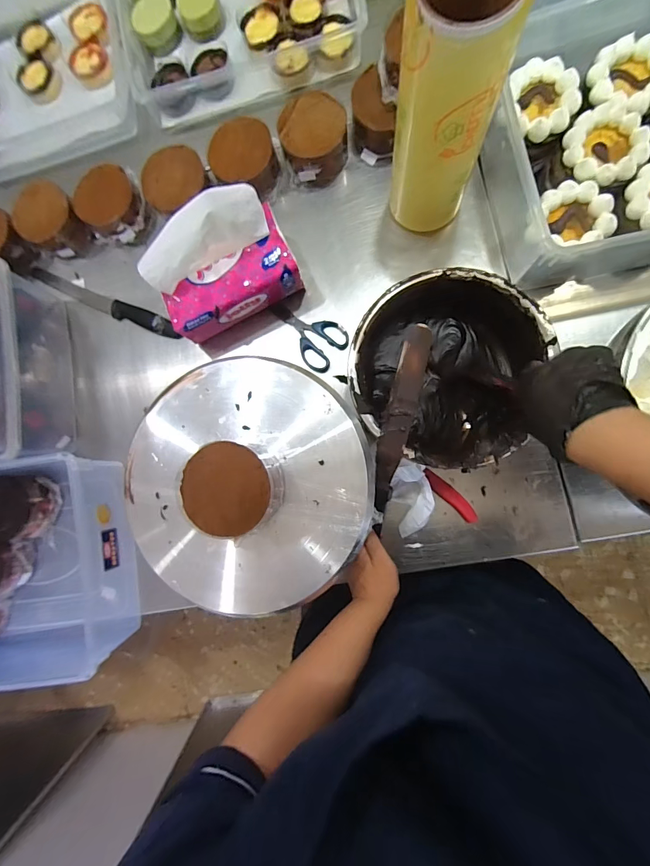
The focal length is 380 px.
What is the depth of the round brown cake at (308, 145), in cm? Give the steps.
Edges: (312, 90), (312, 188)
Physical span across the line of sight: about 14.6 cm
Span in the image = 188 - 90 = 98 px
Distance from the camera = focal length * physical span / span in the image = 380 * 14.6 / 98 = 56.6 cm
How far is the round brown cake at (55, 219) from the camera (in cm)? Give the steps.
Edges: (35, 180), (82, 256)
Physical span across the line of sight: about 14.6 cm
Span in the image = sqrt((82 - 35)^2 + (256 - 180)^2) = 89 px
Distance from the camera = focal length * physical span / span in the image = 380 * 14.6 / 89 = 62.3 cm
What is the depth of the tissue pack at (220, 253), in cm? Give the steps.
Edges: (143, 278), (272, 211)
Physical span across the line of sight: about 19.8 cm
Span in the image = sqrt((272 - 143)^2 + (278 - 211)^2) = 145 px
Distance from the camera = focal length * physical span / span in the image = 380 * 19.8 / 145 = 51.9 cm
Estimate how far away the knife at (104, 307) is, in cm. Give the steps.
Edges: (28, 274), (175, 332)
Physical span across the line of sight: about 26.0 cm
Span in the image = sqrt((175 - 28)^2 + (332 - 274)^2) = 158 px
Distance from the camera = focal length * physical span / span in the image = 380 * 26.0 / 158 = 62.5 cm
